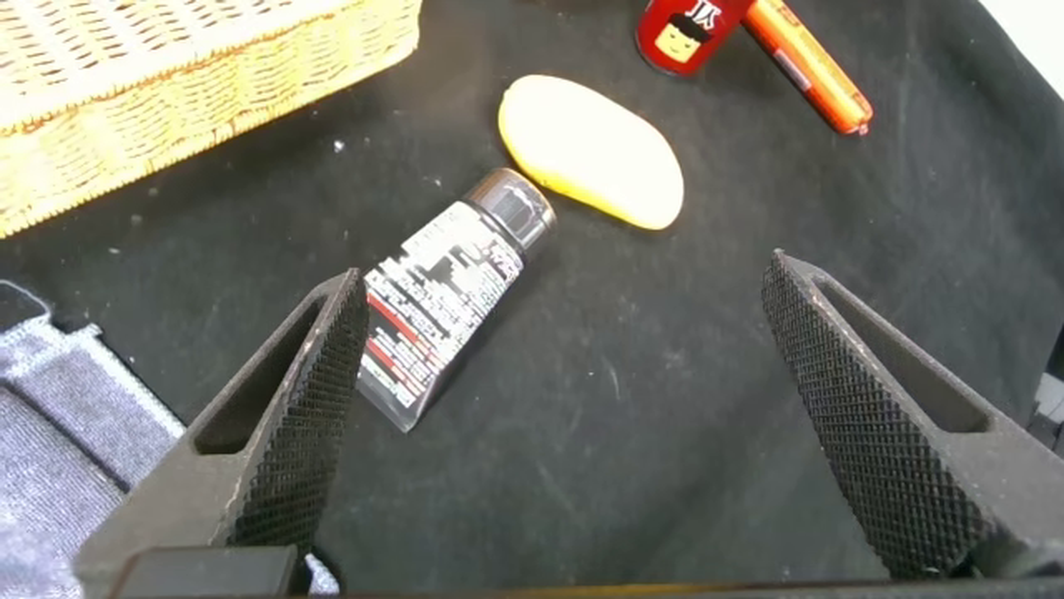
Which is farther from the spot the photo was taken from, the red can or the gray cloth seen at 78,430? the red can
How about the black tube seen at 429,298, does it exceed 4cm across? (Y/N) Y
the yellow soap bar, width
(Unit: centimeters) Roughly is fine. 6cm
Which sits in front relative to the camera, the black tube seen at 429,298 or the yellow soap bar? the black tube
